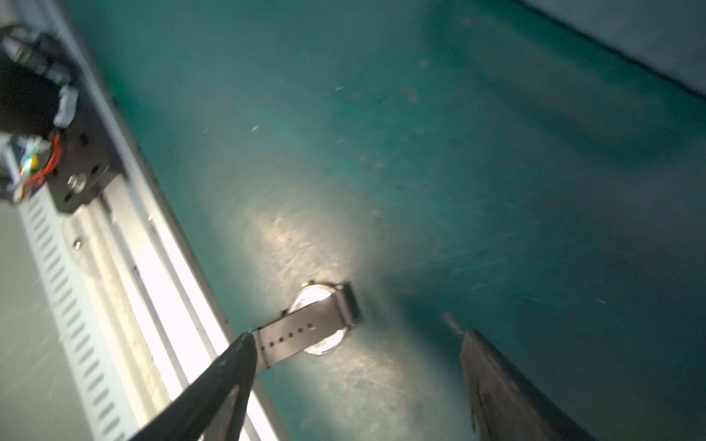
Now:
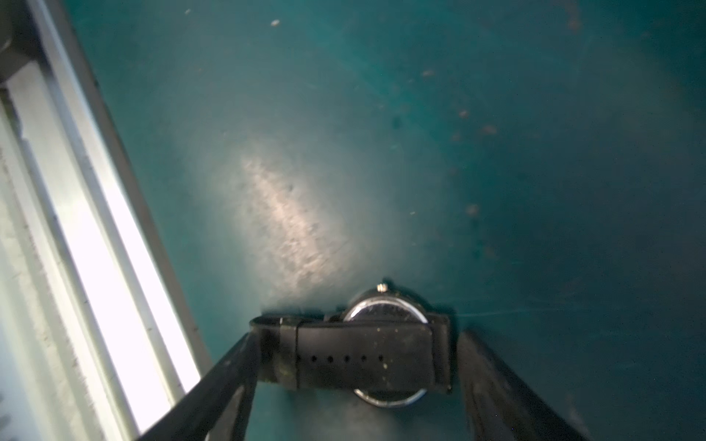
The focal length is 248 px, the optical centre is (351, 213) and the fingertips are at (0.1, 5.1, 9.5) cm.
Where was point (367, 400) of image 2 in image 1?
[312, 353]
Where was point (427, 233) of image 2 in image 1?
[353, 231]
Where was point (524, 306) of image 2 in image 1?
[413, 262]
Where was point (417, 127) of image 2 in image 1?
[340, 171]
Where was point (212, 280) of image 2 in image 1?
[233, 286]
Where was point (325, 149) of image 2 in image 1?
[291, 193]
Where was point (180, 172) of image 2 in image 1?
[209, 223]
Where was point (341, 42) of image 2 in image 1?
[294, 131]
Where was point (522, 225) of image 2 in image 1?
[405, 215]
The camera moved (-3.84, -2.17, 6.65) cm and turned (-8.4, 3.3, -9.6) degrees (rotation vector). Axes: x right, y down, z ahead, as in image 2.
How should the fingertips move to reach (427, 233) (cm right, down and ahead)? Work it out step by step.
Same point in image 1: (353, 231)
Lens distortion: small
With the camera's turn undone = (353, 231) rotated by (8.4, -3.3, 9.6) degrees = (339, 194)
Parallax in x = 339 - 427 = -88 px
Pixels from centre = 339 - 351 = -12 px
Depth = (focal length × move right - pixels from centre × move ahead) / parallax = (248 × (-3.84) - (-12) × 6.65) / (-88) = (-952.32 - (-79.8)) / (-88) = -872.52 / (-88) = 9.9 cm
Right of the camera = (x - centre x) × depth / focal length = (427 - 351) × 9.9 / 248 = 3.0 cm
Down from the camera = (y - centre y) × depth / focal length = (233 - 213) × 9.9 / 248 = 0.8 cm
Offset = (right, down, depth) - fingertips = (3.0, 0.8, 9.9) - (0.1, 5.1, 9.5) = (2.9, -4.3, 0.4) cm
Between the fingers? no
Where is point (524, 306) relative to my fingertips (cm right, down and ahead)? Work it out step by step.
Same point in image 1: (413, 262)
Lens distortion: small
With the camera's turn undone = (413, 262) rotated by (8.4, -3.3, 9.6) degrees = (391, 233)
Parallax in x = 391 - 524 = -133 px
Pixels from centre = 391 - 351 = 40 px
Depth = (focal length × move right - pixels from centre × move ahead) / parallax = (248 × (-3.84) - 40 × 6.65) / (-133) = (-952.32 - 266) / (-133) = -1218.32 / (-133) = 9.2 cm
Right of the camera ≈ 6.4 cm
Down from the camera ≈ 3.2 cm
Offset = (right, down, depth) - fingertips = (6.4, 3.2, 9.2) - (0.1, 5.1, 9.5) = (6.3, -1.9, -0.3) cm
Between the fingers? no
